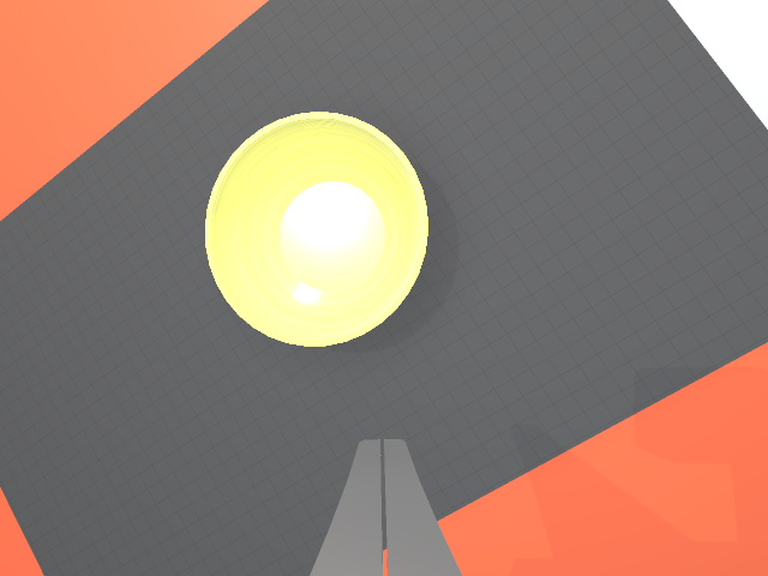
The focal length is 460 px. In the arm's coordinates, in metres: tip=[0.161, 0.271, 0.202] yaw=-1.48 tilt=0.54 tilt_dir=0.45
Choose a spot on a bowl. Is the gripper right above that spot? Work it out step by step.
Bowl: pixel (316, 228)
Spot straight below the gripper: (428, 366)
Error right in the image ≈ -0.061 m
Error up in the image ≈ 0.079 m
Image right, in the arm's axes = (cos(yaw), sin(yaw)) = (cos(-1.48), sin(-1.48)) = (0.091, -0.996)
Image up, in the arm's axes = (-sin(yaw), cos(yaw)) = (0.996, 0.091)
Move = error right × image right + error up × image up = -0.061 × (0.091, -0.996) + 0.079 × (0.996, 0.091) = (0.073, 0.068) m
New position = tip + move = (0.161, 0.271) + (0.073, 0.068) = (0.234, 0.339) m
Distance to move = √(0.073² + 0.068²) = 0.100 m
Lined up (within 0.02 m)? 0.100 ≥ 0.02, so no
